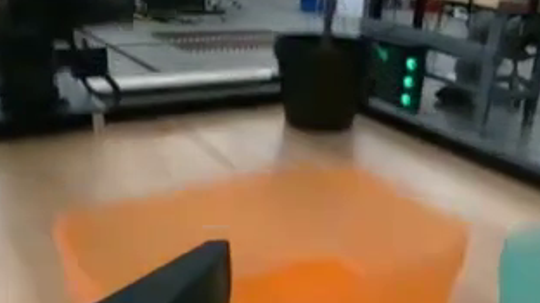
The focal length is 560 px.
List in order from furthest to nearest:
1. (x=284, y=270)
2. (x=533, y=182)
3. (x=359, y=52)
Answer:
(x=359, y=52) > (x=533, y=182) > (x=284, y=270)

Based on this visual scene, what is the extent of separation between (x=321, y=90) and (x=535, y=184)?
25.2 cm

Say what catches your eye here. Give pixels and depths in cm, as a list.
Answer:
- orange bin (274,290): 34.2 cm

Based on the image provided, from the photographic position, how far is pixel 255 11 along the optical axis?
443.6cm

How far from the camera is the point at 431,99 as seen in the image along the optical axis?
399.4 cm

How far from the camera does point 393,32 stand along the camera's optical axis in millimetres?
3915

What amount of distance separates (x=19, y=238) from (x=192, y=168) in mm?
166

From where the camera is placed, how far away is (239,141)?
0.603 m

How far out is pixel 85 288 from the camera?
237 mm

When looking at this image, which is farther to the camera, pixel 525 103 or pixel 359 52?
pixel 525 103

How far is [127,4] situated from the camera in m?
0.398

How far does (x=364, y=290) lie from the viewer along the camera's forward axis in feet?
0.795

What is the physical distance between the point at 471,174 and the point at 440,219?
26.6 centimetres

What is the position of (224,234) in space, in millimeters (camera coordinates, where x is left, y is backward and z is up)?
(26, -340, -50)

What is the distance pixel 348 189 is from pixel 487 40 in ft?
10.806

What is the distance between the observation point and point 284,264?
36.6 centimetres

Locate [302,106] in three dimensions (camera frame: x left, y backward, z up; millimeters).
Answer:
(-39, -647, 51)

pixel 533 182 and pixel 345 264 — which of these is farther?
pixel 533 182
